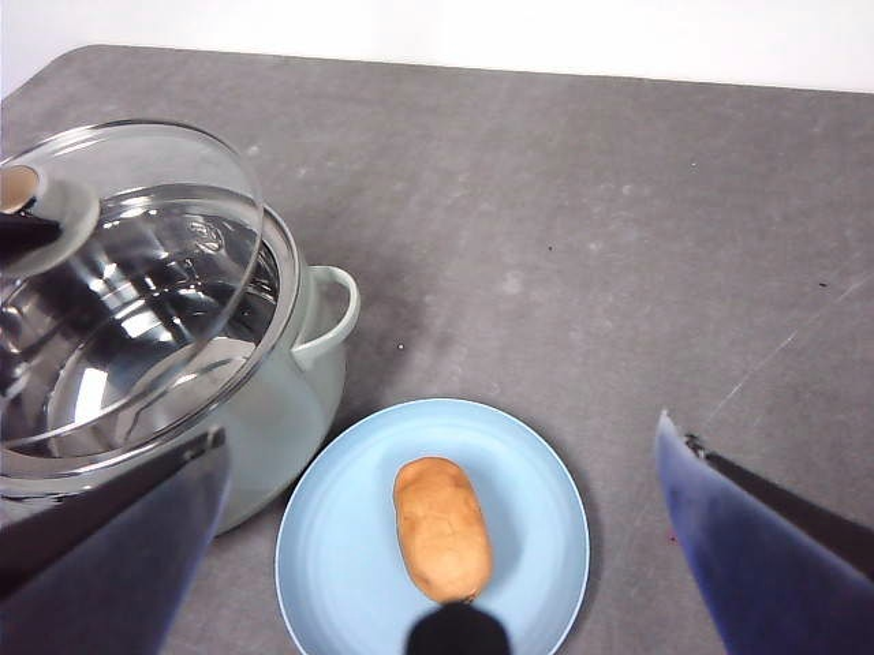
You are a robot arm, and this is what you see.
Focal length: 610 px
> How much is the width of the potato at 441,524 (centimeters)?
approx. 5.3cm
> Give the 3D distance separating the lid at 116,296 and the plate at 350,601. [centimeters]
approx. 29.1cm
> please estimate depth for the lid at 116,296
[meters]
approx. 0.481m
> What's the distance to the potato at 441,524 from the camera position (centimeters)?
approx. 36.7cm
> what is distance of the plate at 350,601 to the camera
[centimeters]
approx. 39.8cm
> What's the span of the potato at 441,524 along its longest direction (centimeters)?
approx. 8.7cm
